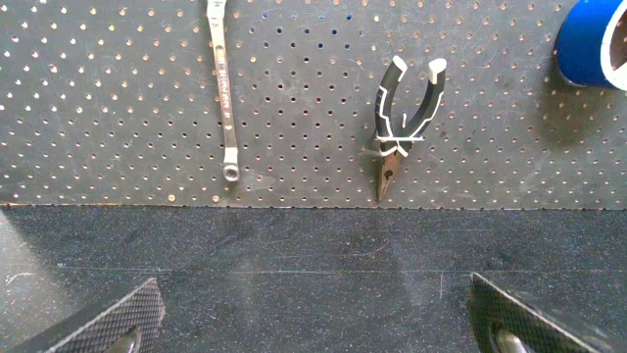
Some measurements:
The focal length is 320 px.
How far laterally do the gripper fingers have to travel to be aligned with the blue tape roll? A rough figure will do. 23 cm to the right
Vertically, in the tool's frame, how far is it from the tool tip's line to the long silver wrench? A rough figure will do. 7 cm up
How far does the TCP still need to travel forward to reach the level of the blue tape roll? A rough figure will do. 25 cm
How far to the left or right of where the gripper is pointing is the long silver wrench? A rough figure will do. 9 cm to the left
